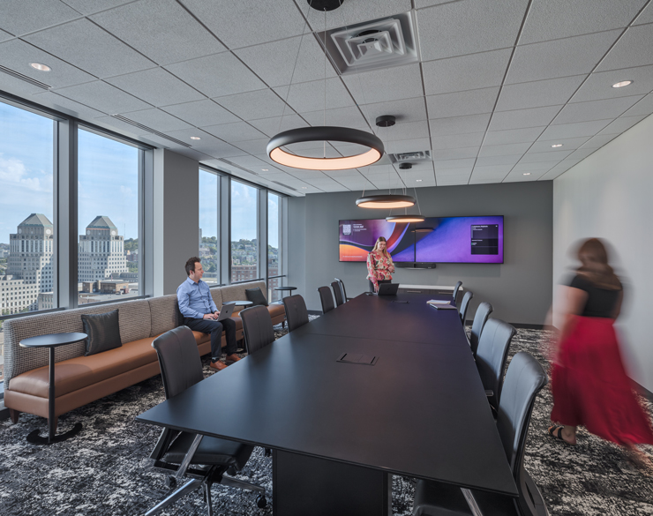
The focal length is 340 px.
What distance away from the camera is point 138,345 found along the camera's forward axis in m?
3.79

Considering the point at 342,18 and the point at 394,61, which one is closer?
the point at 342,18

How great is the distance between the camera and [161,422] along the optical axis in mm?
1362

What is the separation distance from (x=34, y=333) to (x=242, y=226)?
4495 millimetres

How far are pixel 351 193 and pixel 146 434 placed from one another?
657 centimetres

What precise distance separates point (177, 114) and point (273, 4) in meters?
2.07

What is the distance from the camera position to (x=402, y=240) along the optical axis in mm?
7746

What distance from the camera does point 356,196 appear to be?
26.9 ft

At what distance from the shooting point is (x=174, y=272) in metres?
5.05

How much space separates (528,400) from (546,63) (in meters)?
2.58

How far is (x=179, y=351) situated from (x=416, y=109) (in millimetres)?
3126

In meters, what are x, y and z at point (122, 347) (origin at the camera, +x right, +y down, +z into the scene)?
(-2.25, 0.98, 3.72)

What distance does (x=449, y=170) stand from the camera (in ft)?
19.9

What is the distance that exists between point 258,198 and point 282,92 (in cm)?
494

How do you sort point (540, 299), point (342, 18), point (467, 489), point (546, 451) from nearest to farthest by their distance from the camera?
point (467, 489) < point (342, 18) < point (546, 451) < point (540, 299)

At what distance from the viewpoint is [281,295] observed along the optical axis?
28.7ft

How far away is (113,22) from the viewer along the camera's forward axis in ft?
7.13

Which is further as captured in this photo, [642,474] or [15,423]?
[15,423]

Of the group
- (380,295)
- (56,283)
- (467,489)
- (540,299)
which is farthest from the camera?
(540,299)

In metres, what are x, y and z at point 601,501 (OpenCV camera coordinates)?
(1.64, 1.45, 2.02)

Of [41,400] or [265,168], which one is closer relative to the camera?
[41,400]

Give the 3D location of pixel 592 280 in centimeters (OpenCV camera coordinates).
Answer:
(191, 16, 243)

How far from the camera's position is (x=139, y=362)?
11.4 ft
